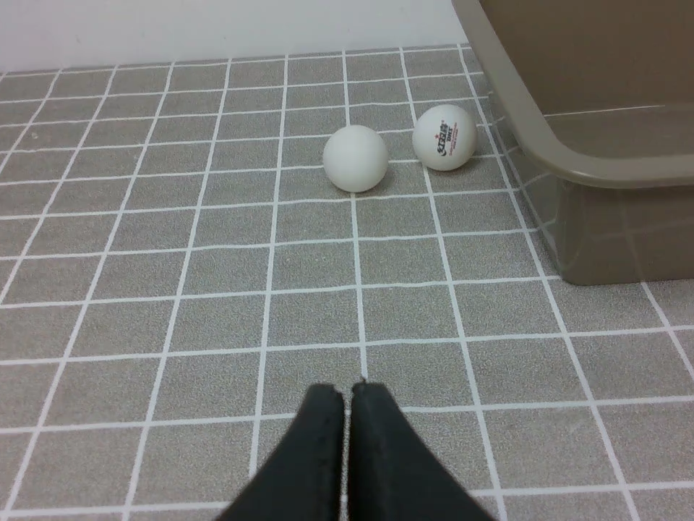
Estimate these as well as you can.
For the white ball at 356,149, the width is 0.038m.
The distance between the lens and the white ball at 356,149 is 0.377m.
